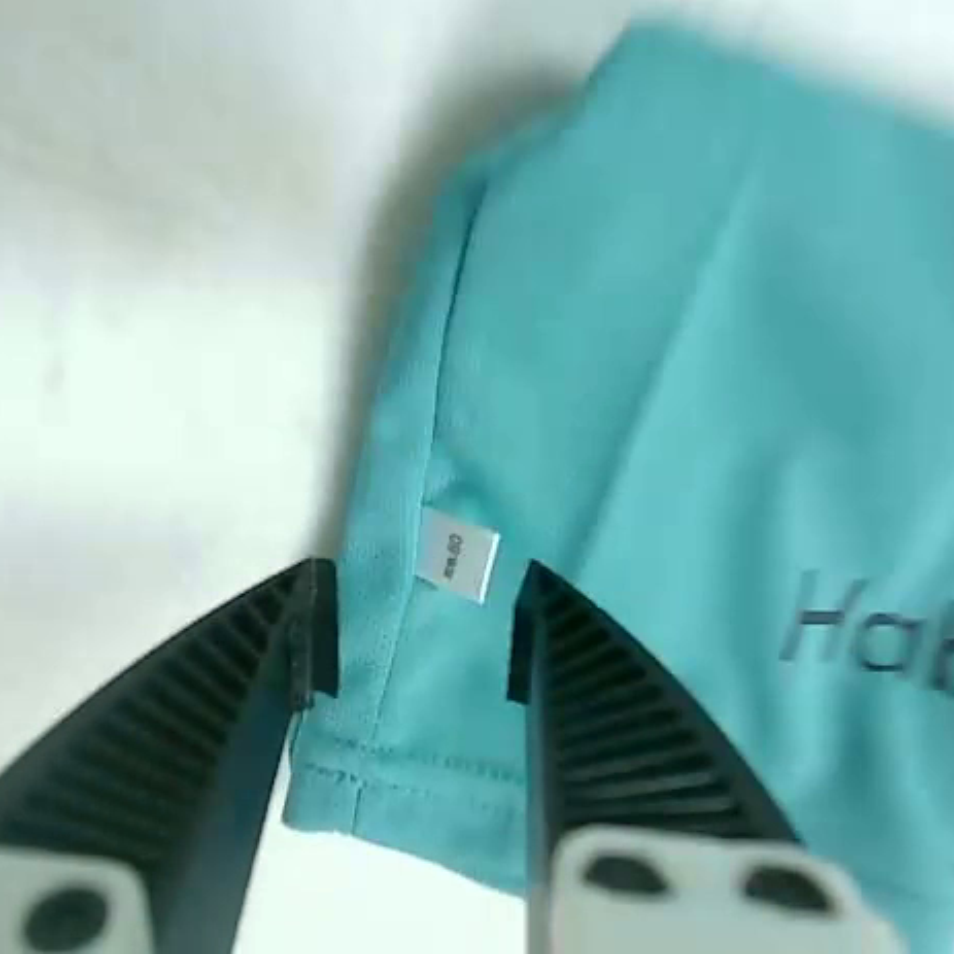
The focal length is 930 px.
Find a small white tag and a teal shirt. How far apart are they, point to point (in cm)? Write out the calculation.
Small white tag: at (458, 559), depth ≈ 16.8 cm
Teal shirt: at (697, 441), depth ≈ 16.1 cm
Offset across the image ≈ 4.6 cm
Depth offset = 16.8 − 16.1 = 0.7 cm
Distance = √(offset across the image² + depth offset²) = √(4.6² + 0.7²) = 4.7 cm
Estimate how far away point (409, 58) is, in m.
0.157
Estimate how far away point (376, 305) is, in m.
0.171
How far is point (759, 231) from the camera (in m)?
0.142
